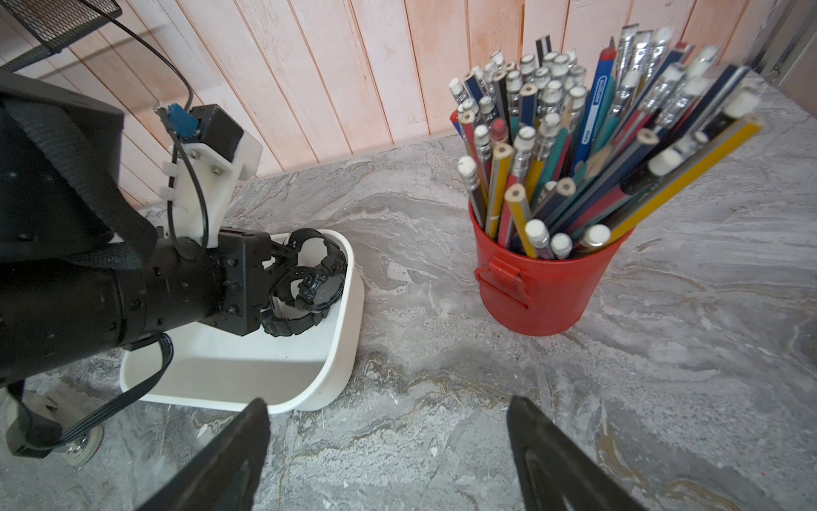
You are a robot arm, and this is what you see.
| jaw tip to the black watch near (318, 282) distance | 196 millimetres |
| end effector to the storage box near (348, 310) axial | 142 millimetres |
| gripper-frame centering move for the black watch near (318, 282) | left: 73 millimetres and down: 60 millimetres |
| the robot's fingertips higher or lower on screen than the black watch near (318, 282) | lower |
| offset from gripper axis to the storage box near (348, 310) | left: 40 millimetres and down: 68 millimetres |
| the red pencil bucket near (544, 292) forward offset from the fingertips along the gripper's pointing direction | 97 millimetres |
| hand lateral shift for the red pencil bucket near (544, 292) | right: 100 millimetres |
